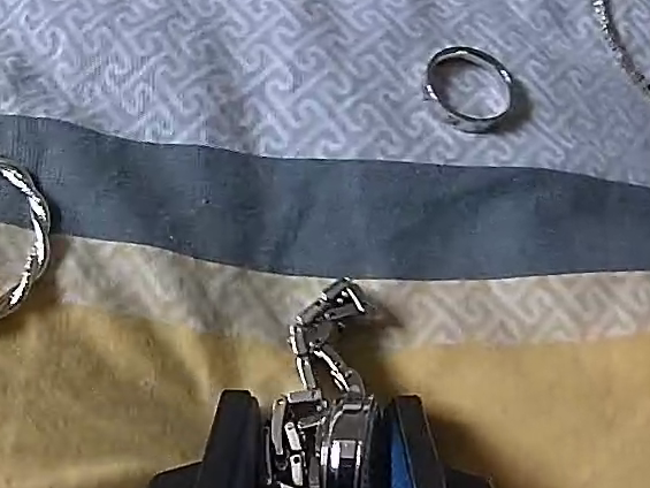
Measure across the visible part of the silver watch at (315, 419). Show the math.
Real size ~ 1.7 cm
Edge pixels: (270, 418), (380, 422)
Size in the image = sqrt((380 - 270)**2 + (422 - 418)**2) = 110 px
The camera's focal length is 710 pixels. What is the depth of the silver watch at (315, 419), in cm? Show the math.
Distance from the camera = focal length * real size / size in the image = 710 * 1.7 / 110 = 11.0 cm
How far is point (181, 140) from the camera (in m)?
0.137
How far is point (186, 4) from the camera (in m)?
0.153
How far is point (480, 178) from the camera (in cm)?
14.1
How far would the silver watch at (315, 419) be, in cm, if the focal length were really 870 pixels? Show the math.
Distance from the camera = focal length * real size / size in the image = 870 * 1.7 / 110 = 13.4 cm
